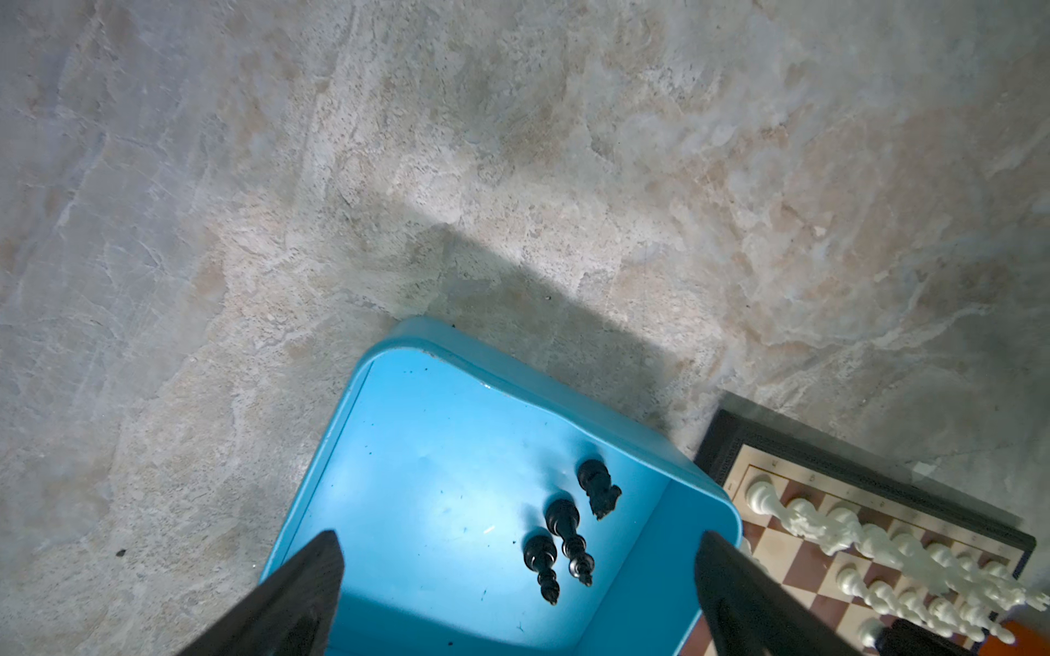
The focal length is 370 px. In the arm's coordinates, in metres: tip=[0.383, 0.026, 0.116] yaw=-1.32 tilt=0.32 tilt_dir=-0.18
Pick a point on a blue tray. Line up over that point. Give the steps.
Blue tray: pixel (457, 440)
Where the gripper would land: (486, 403)
Offset right in the picture: about -0.015 m
Offset up in the picture: about -0.019 m
Picture right, in the arm's axes = (cos(yaw), sin(yaw)) = (cos(-1.32), sin(-1.32)) = (0.248, -0.969)
Picture up, in the arm's axes = (-sin(yaw), cos(yaw)) = (0.969, 0.248)
Move = offset right * picture right + offset up * picture up = -0.015 * (0.248, -0.969) + (-0.019) * (0.969, 0.248) = (-0.022, 0.010) m
Target = tip + move = (0.383, 0.026) + (-0.022, 0.010) = (0.361, 0.036) m
Length of the move = sqrt((-0.022)^2 + 0.010^2) = 0.024 m
Lined up before the move (within 0.02 m)? 0.024 >= 0.02, so no
